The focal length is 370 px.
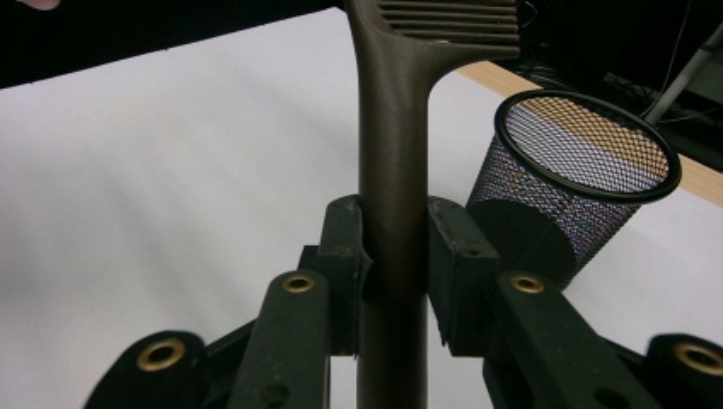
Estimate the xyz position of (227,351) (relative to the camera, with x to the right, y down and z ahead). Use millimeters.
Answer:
(-23, 26, 64)

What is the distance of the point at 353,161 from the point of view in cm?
31.2

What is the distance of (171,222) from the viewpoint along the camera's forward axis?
0.254m

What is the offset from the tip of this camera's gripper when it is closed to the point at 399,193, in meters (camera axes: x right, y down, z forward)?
(-0.001, -0.009, -0.035)

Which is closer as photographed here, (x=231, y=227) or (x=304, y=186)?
(x=231, y=227)

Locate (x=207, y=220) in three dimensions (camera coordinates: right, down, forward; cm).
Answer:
(-10.7, 1.2, 25.8)

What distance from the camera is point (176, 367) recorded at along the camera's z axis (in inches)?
2.14

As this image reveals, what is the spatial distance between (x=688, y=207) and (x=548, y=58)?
5.639 ft

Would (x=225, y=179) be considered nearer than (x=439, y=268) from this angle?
No

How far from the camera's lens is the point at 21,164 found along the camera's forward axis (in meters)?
0.280

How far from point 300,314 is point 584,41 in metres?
1.823

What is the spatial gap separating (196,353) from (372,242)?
0.039 metres

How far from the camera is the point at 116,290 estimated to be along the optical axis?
218 mm

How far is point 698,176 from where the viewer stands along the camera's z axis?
1.203 ft

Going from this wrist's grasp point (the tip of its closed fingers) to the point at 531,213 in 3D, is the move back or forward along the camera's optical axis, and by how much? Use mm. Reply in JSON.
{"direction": "forward", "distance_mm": 76}

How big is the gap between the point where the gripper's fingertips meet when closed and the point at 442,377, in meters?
0.126

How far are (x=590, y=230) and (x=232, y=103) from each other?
31.2 centimetres

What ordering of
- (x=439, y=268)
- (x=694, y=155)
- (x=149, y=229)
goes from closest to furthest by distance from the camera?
(x=439, y=268)
(x=149, y=229)
(x=694, y=155)

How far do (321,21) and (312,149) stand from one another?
26.7 cm

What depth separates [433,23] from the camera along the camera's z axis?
0.274 feet

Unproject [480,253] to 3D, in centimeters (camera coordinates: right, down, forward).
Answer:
(2.2, 0.9, 6.8)

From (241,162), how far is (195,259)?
0.309 feet

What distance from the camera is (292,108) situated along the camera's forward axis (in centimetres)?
35.5

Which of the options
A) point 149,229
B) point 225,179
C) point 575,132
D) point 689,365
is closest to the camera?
point 689,365

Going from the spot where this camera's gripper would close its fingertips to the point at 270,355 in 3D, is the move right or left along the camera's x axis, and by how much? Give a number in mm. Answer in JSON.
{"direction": "left", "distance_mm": 21}

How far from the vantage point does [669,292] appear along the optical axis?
0.802 ft
